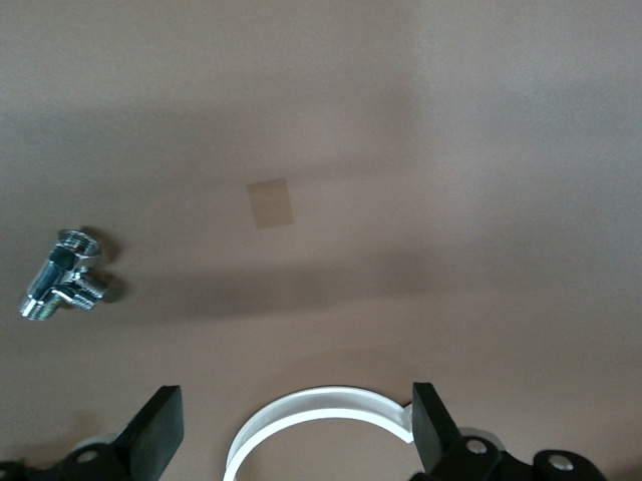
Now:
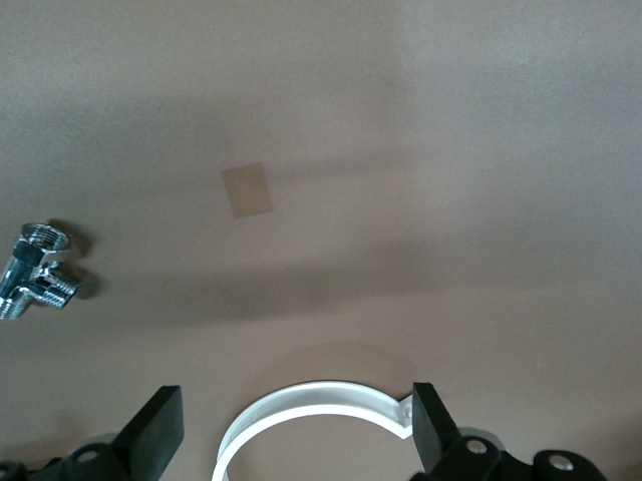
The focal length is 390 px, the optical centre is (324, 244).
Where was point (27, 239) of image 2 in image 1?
[63, 245]
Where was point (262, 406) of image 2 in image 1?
[272, 410]
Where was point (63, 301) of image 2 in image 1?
[92, 304]
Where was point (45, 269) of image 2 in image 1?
[76, 273]
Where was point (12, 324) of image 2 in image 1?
[40, 324]
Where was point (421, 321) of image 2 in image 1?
[428, 330]
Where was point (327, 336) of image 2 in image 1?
[338, 343]
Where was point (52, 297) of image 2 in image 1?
[82, 300]
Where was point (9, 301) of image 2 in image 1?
[40, 303]
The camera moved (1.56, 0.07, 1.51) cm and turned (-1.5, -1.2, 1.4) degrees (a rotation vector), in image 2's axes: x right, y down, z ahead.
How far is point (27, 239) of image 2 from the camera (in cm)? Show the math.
In image 1: (63, 245)
Lens distortion: small
Corrected for the turn = (63, 245) rotated by (1.5, 1.2, -1.4) degrees = (75, 241)
Parallax in x = 75 − 27 = 48 px
Pixels from centre = 75 − 324 = -249 px
Depth = (focal length × move right − pixels from centre × move ahead) ÷ parallax = (390 × 1.56 − (-249) × 1.51) ÷ 48 = (608.4 − (-375.99)) ÷ 48 = 984.39 ÷ 48 = 20.5 cm
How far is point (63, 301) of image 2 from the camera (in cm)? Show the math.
In image 1: (92, 304)
Lens distortion: small
Corrected for the turn = (92, 304) rotated by (1.5, 1.2, -1.4) degrees = (105, 298)
Parallax in x = 105 − 63 = 42 px
Pixels from centre = 105 − 324 = -219 px
Depth = (focal length × move right − pixels from centre × move ahead) ÷ parallax = (390 × 1.56 − (-219) × 1.51) ÷ 42 = (608.4 − (-330.69)) ÷ 42 = 939.09 ÷ 42 = 22.4 cm
